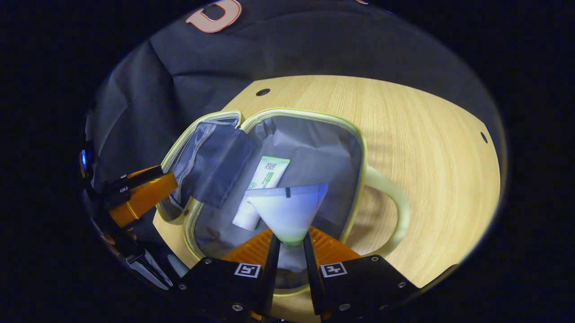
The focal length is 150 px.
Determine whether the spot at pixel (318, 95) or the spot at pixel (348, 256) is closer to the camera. spot at pixel (348, 256)
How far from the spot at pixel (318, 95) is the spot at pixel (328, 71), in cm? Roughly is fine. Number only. 19
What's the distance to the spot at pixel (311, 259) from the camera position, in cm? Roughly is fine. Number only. 9
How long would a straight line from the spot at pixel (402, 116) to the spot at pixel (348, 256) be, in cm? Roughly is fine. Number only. 42
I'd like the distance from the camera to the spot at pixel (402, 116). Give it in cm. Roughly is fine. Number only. 28
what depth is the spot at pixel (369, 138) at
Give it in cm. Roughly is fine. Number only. 29
